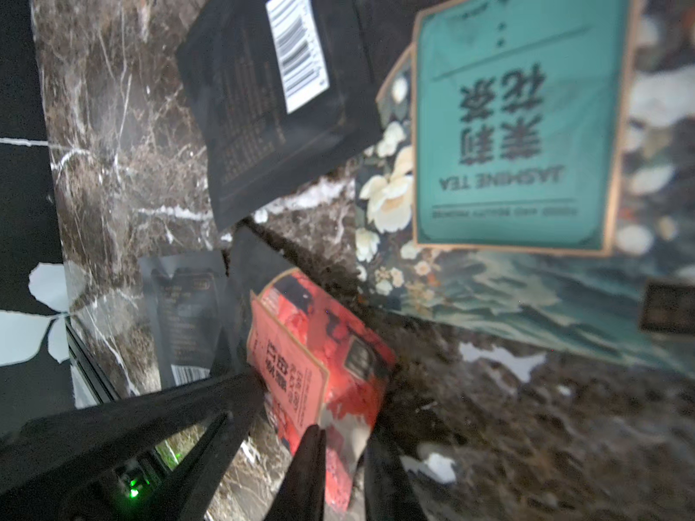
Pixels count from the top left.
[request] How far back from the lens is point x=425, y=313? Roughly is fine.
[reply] Depth: 8 cm.
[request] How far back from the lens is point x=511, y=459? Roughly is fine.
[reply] Depth: 7 cm.
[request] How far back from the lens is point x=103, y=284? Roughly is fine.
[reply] Depth: 27 cm.
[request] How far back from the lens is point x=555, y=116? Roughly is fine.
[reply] Depth: 6 cm.
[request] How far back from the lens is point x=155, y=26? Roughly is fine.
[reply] Depth: 15 cm.
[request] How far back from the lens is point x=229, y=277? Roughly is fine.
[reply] Depth: 13 cm.
